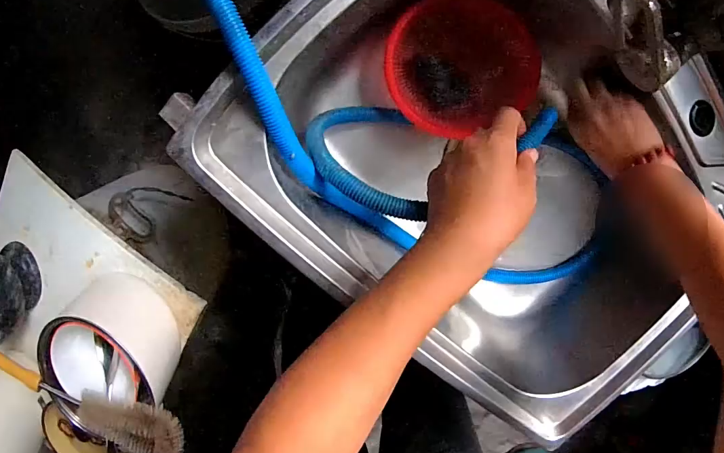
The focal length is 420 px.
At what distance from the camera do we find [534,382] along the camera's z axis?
39.8 cm

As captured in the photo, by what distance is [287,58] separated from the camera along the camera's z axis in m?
0.304

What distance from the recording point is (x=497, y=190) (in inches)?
10.69

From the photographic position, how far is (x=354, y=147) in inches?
20.40

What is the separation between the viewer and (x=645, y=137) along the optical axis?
315 millimetres

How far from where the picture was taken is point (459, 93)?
0.460m

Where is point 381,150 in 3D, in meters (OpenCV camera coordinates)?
(0.022, -0.096, 0.522)

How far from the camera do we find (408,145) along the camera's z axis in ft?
1.732

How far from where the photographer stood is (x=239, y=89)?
31.7cm

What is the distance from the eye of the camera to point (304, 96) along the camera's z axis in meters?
0.477

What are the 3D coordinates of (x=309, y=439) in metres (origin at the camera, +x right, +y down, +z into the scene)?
(-0.038, 0.124, 0.228)

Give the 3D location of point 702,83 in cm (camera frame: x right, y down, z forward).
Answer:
(31.4, -16.2, 29.3)
